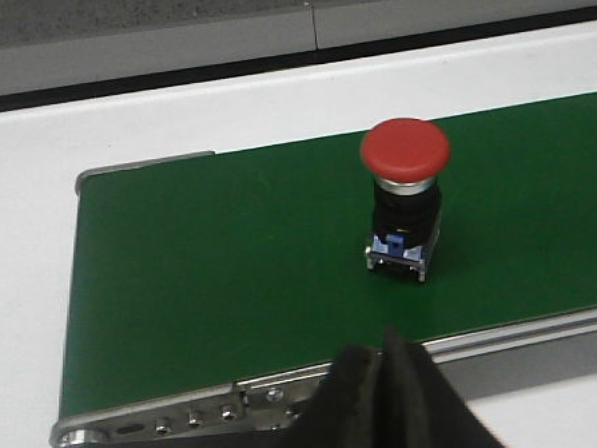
Query: 0.6 inches of clearance, enough for the red-capped button? Reply YES or NO.
Result: NO
Query: How far is the red-capped button from me, looking through this camera? (in inches) Number only.
Result: 10
